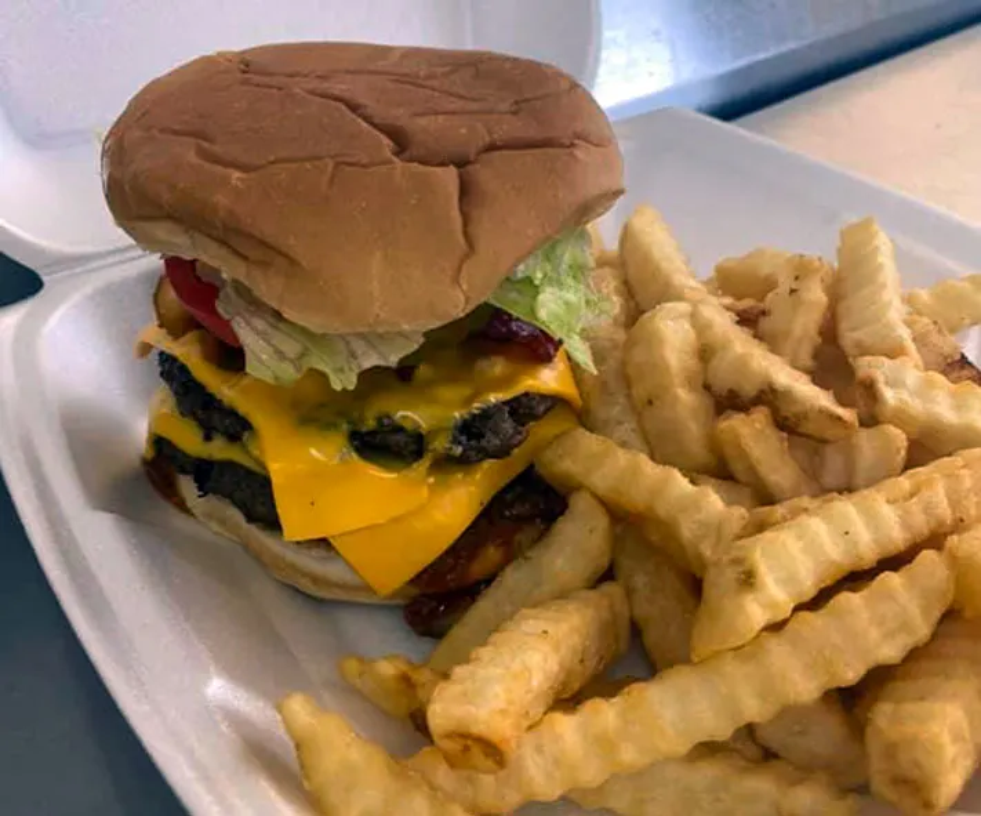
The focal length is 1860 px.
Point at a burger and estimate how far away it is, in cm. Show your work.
Location: (363, 304)
Endpoints: (347, 43), (421, 631)
Size in the image = sqrt((421 - 347)^2 + (631 - 43)^2) = 593 px
Physical size: about 13.1 cm
Distance from the camera = focal length * physical size / size in the image = 1860 * 13.1 / 593 = 41.1 cm
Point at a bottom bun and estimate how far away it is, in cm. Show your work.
Location: (282, 554)
Endpoints: (177, 488), (403, 601)
Size in the image = sqrt((403 - 177)^2 + (601 - 488)^2) = 253 px
Physical size: about 5.8 cm
Distance from the camera = focal length * physical size / size in the image = 1860 * 5.8 / 253 = 42.6 cm
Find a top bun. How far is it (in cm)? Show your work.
Location: (359, 176)
Endpoints: (102, 171), (620, 176)
Size in the image = sqrt((620 - 102)^2 + (176 - 171)^2) = 518 px
Physical size: about 11.0 cm
Distance from the camera = focal length * physical size / size in the image = 1860 * 11.0 / 518 = 39.5 cm
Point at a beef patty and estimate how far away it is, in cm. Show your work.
Location: (442, 573)
Endpoints: (148, 470), (516, 557)
Size in the image = sqrt((516 - 148)^2 + (557 - 470)^2) = 378 px
Physical size: about 8.7 cm
Distance from the camera = focal length * physical size / size in the image = 1860 * 8.7 / 378 = 42.8 cm
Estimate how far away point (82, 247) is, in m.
0.509
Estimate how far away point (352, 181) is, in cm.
38.6
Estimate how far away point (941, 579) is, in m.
0.355
